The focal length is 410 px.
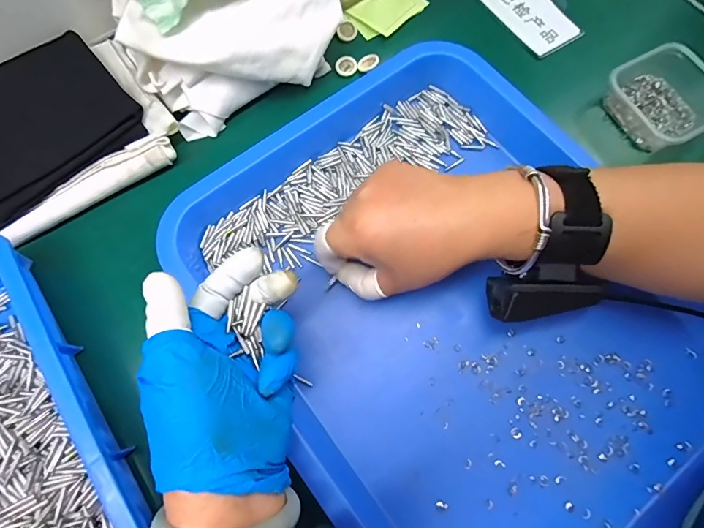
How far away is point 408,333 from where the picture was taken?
297 millimetres

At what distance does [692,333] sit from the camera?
0.991 feet

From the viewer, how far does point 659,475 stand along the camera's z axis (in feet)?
0.90

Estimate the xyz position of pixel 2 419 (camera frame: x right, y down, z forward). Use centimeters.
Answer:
(-22.4, 10.0, 25.4)

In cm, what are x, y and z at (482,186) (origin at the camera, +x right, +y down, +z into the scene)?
(7.8, -4.7, 24.8)

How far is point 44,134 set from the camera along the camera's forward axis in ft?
1.03

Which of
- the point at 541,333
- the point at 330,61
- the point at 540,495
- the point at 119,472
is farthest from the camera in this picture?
the point at 330,61

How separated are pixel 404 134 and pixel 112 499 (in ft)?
1.06

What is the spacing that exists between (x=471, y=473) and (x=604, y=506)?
0.284 feet

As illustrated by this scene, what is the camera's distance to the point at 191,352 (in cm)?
18.6

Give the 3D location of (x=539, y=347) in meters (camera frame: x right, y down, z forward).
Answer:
(0.135, 0.060, 0.297)

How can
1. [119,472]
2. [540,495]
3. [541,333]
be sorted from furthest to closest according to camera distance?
[541,333]
[540,495]
[119,472]

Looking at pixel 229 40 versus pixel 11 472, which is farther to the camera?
pixel 229 40

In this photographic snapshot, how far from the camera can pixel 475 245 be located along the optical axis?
23.9cm

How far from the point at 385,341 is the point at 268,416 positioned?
0.12 metres

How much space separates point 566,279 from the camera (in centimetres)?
26.5

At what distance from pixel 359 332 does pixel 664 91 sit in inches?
13.64

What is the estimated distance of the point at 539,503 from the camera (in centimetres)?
26.8

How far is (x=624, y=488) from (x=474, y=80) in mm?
317

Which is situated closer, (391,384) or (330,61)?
(391,384)

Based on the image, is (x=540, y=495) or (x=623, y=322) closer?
(x=540, y=495)

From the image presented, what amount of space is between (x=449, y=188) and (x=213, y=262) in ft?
0.59

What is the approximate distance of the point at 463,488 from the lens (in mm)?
269
